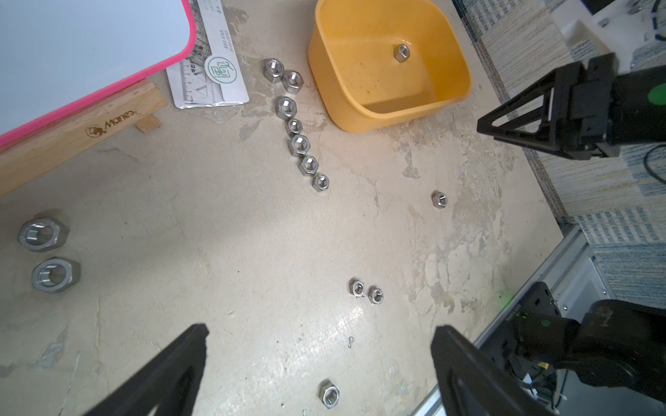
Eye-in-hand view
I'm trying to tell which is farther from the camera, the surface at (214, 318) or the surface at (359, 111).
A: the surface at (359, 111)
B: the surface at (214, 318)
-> A
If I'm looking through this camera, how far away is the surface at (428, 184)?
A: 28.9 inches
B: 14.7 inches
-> B
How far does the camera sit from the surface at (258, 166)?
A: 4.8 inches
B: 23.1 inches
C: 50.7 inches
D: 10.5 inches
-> D
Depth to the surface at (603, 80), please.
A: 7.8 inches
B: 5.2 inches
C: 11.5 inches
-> A
